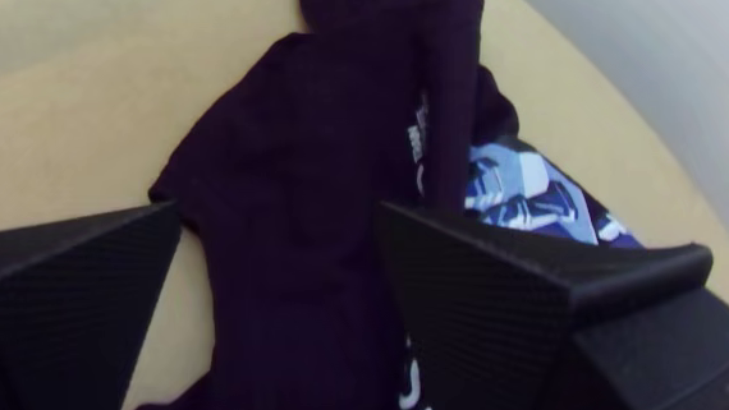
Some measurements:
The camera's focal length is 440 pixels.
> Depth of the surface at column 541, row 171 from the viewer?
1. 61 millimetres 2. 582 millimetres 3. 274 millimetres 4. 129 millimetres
3.
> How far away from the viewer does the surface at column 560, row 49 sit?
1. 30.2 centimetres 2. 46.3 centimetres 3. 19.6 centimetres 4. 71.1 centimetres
2.
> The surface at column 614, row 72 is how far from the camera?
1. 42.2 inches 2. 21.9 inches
2.
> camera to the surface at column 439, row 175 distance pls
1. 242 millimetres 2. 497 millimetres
1.
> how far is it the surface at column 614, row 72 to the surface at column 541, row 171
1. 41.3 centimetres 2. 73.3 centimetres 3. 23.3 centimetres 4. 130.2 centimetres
1.
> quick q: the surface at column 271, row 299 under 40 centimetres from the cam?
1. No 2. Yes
2.
